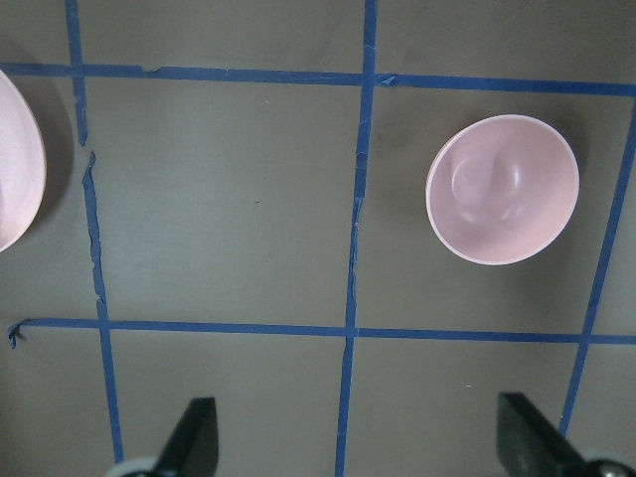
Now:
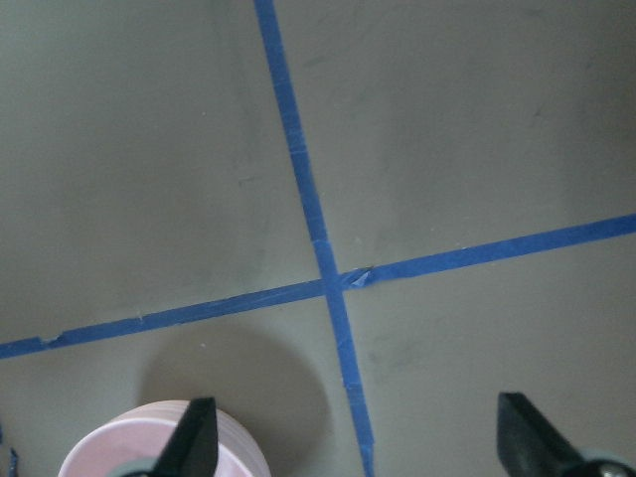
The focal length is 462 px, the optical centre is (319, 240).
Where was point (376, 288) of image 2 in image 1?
[395, 89]
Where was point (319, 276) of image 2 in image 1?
[361, 71]
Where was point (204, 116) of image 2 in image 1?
out of view
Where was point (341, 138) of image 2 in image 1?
out of view
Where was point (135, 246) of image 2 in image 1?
[237, 14]
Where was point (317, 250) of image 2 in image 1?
[365, 53]
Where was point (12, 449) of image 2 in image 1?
[90, 152]
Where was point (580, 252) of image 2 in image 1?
[522, 97]
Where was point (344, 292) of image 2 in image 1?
[374, 87]
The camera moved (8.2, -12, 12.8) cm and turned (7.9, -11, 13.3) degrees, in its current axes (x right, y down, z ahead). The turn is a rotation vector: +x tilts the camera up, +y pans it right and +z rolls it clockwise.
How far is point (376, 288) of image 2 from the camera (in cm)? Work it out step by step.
Match in image 1: (395, 89)
Lens distortion: small
With the camera's turn undone = (395, 89) rotated by (-7.9, 11, -13.3) degrees = (454, 128)
Shift in y = 128 - 288 = -160 px
Pixels from centre = 128 - 240 = -112 px
Depth = (focal length * move down - pixels from centre * move ahead) / shift = (462 * (-12) - (-112) * 12.8) / (-160) = (-5544 - (-1433.6)) / (-160) = -4110.4 / (-160) = 25.7 cm
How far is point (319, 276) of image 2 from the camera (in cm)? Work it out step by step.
Match in image 1: (361, 71)
Lens distortion: small
With the camera's turn undone = (361, 71) rotated by (-7.9, 11, -13.3) degrees = (416, 121)
Shift in y = 121 - 276 = -155 px
Pixels from centre = 121 - 240 = -119 px
Depth = (focal length * move down - pixels from centre * move ahead) / shift = (462 * (-12) - (-119) * 12.8) / (-155) = (-5544 - (-1523.2)) / (-155) = -4020.8 / (-155) = 25.9 cm
